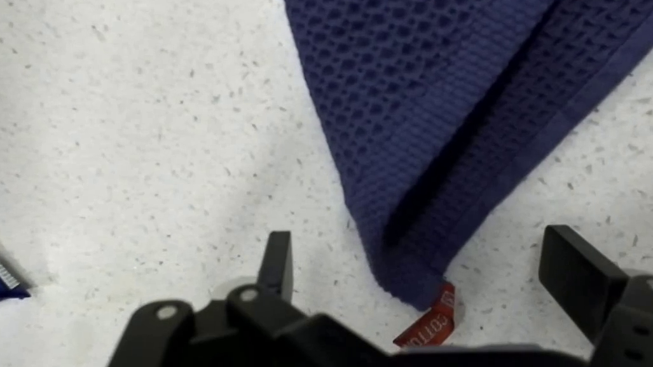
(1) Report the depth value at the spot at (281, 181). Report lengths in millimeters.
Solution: around 193 millimeters
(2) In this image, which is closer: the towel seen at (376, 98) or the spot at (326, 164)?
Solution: the towel seen at (376, 98)
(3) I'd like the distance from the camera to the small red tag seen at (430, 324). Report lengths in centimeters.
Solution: around 18.9 centimeters
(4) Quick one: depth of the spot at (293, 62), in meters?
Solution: around 0.174 meters
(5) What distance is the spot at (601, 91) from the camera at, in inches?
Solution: around 5.7 inches
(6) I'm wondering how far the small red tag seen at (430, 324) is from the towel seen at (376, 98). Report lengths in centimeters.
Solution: around 9.7 centimeters
